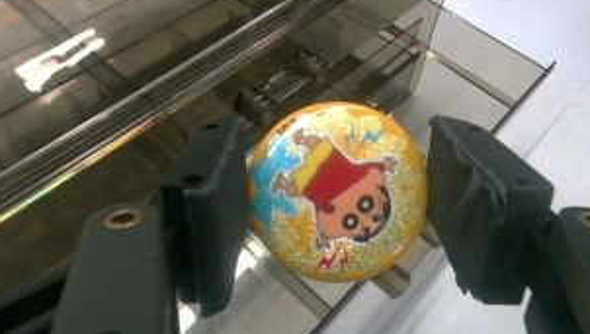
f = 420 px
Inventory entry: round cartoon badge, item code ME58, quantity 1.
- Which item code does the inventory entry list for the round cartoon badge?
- ME58
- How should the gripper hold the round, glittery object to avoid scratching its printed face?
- Gently, by its edges
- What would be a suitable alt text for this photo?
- A black gripper with a round, glittery cartoon badge between its fingers, above a clear, smoky-tinted structure.
- Tell me which of the round badge at (338, 190) and the point at (120, 213) sits nearer to the lens.
- The point at (120, 213)
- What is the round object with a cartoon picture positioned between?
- The two black gripper fingers
